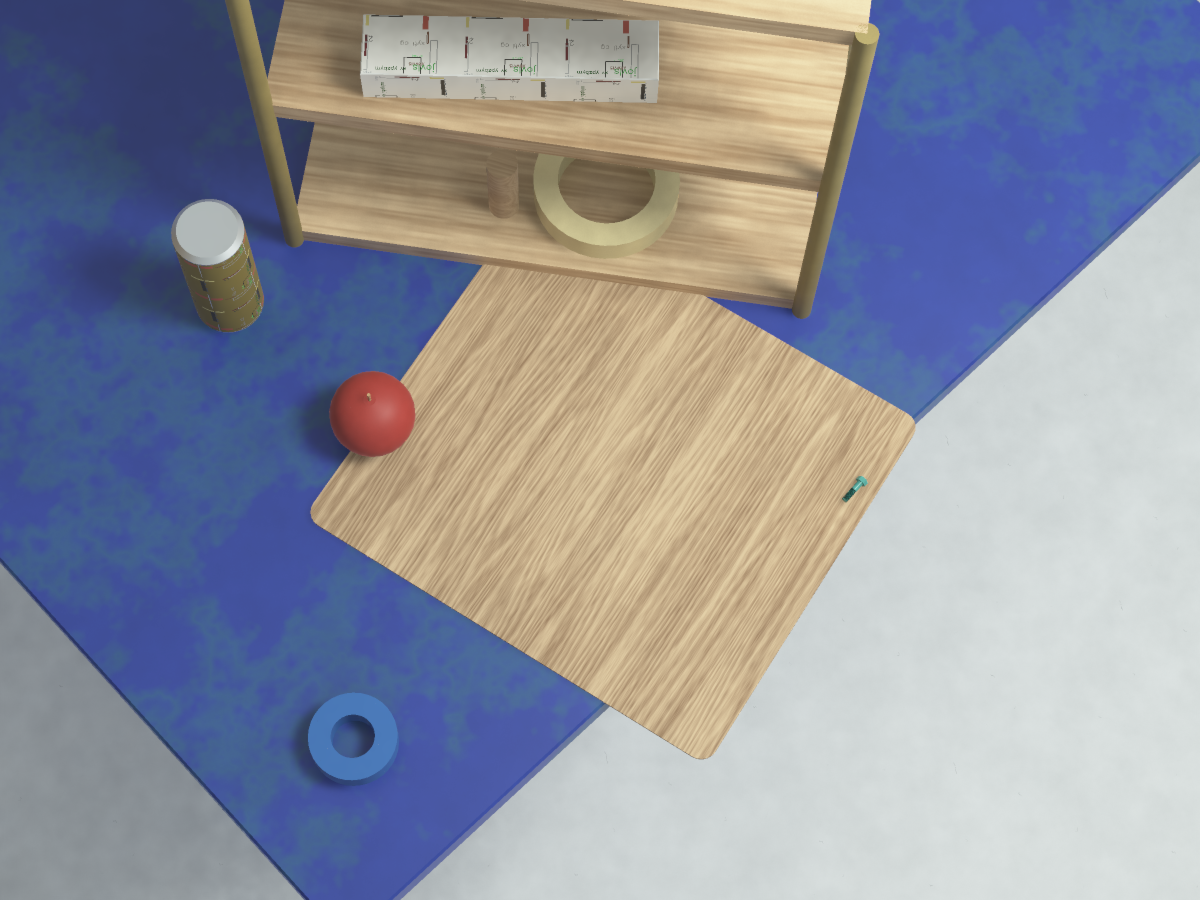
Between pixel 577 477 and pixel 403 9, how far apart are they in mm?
374

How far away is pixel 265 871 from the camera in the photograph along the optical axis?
2.426 m

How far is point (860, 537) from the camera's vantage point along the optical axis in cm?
255.7

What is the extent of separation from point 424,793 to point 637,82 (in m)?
0.532

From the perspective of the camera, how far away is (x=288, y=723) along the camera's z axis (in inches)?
69.61

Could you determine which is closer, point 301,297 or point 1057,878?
point 301,297

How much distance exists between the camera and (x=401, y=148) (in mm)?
1911

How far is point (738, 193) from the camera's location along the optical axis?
190.2cm

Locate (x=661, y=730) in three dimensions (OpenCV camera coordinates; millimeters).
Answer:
(45, 205, 1769)

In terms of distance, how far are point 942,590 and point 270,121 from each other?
1090 mm

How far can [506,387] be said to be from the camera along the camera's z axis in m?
1.859

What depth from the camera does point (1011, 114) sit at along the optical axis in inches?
76.74

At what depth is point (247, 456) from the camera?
72.39 inches

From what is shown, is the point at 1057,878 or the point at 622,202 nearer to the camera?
the point at 622,202

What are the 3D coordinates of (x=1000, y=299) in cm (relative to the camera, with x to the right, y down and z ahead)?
(31.3, -11.8, 189.3)

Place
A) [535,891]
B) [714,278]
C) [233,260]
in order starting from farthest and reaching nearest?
1. [535,891]
2. [714,278]
3. [233,260]

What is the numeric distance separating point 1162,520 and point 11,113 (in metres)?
1.289

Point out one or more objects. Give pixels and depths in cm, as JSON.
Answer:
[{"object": "box", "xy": [510, 58], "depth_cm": 166.9}]
